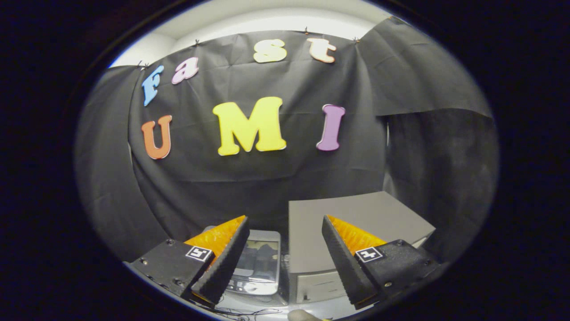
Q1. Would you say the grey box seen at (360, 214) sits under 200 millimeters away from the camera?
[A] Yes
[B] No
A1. B

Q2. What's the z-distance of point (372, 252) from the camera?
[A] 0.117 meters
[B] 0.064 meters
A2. B

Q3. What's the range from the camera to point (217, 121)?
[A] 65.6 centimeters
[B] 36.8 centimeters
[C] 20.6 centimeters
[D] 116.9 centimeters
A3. A

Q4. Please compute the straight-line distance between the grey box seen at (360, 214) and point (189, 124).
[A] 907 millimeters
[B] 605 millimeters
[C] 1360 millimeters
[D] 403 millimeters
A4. A

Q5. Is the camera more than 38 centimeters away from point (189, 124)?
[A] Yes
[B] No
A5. A

